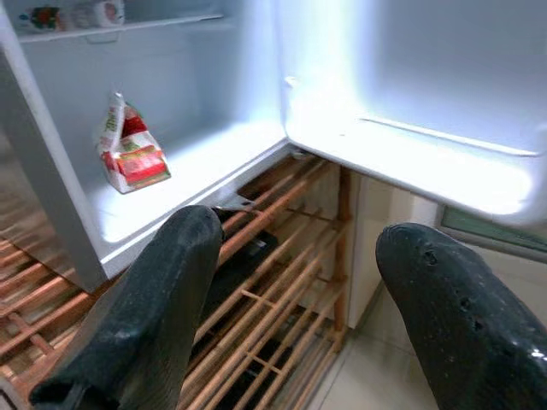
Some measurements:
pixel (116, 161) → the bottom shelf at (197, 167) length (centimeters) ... 11
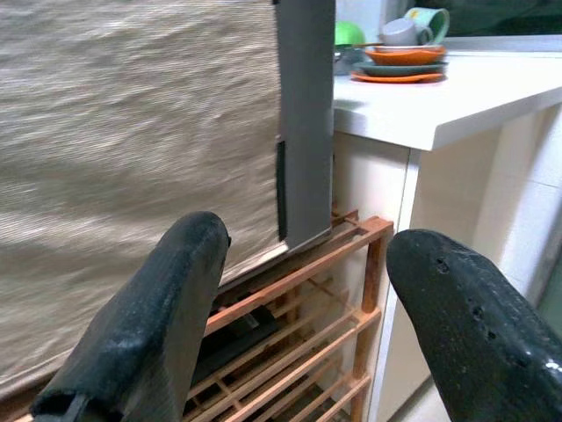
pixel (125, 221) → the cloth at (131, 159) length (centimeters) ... 5
